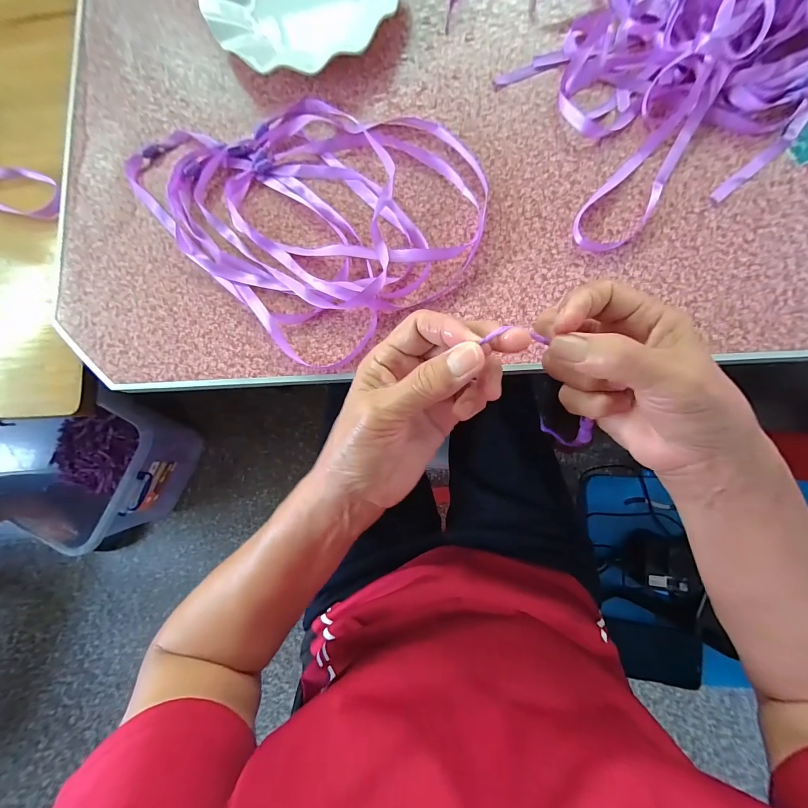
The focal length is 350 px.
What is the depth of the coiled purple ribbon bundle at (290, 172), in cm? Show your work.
Edge pixels: (171, 133), (354, 361)
Actual size ≈ 25.9 cm
Size in the image = √((354 - 171)² + (361 - 133)²) = 292 px
Distance from the camera = focal length · actual size / size in the image = 350 · 25.9 / 292 = 31.0 cm
